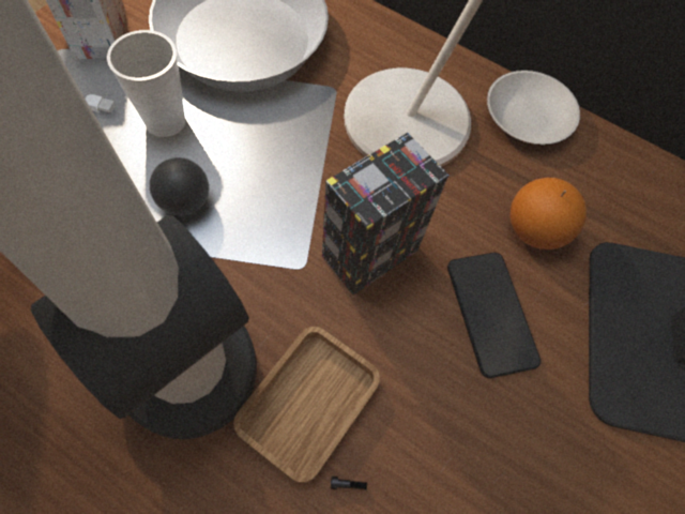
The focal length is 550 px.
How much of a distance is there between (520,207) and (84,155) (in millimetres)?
486

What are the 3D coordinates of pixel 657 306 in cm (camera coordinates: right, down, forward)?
(36.2, 5.7, 63.0)

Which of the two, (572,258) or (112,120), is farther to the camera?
(112,120)

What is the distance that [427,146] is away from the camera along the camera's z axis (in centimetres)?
70.1

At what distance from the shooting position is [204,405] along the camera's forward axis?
529 mm

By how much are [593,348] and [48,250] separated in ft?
1.789

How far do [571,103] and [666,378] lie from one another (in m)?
0.373

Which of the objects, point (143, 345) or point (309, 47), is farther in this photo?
point (309, 47)

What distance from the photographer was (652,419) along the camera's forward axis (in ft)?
1.882

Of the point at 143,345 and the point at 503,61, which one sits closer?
the point at 143,345

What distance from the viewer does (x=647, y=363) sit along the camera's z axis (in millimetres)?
600

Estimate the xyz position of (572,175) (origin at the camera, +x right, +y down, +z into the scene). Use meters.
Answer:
(0.300, -0.107, 0.716)

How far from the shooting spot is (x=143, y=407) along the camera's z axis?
1.723ft

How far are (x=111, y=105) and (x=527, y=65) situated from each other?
69.1 cm

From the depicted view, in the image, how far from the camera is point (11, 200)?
9.92 inches

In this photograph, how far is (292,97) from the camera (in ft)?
2.443

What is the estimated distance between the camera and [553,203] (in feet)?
1.982
